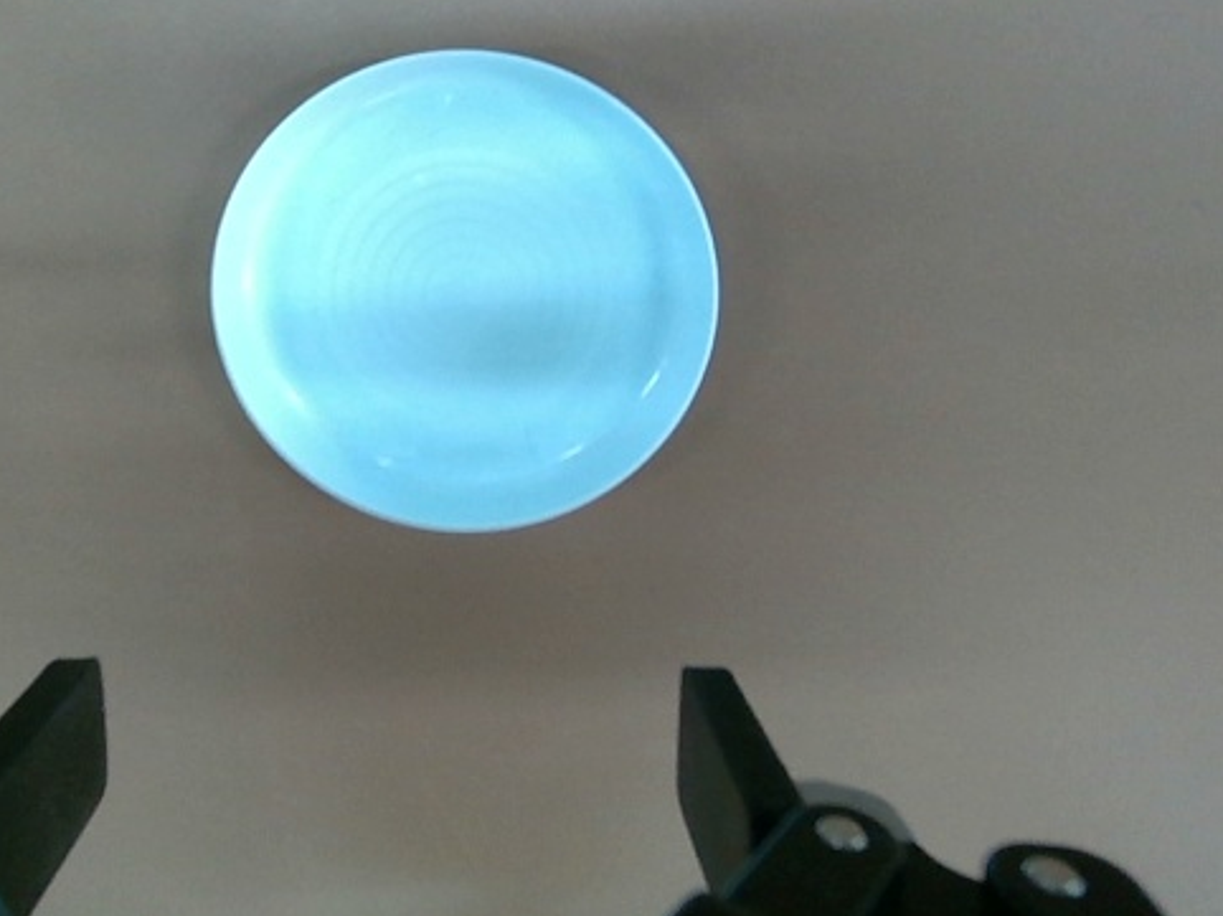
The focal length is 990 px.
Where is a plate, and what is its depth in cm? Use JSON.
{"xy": [468, 267], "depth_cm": 37.5}
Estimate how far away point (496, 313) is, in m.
0.381
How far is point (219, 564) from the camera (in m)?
0.424
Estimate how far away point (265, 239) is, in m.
0.370
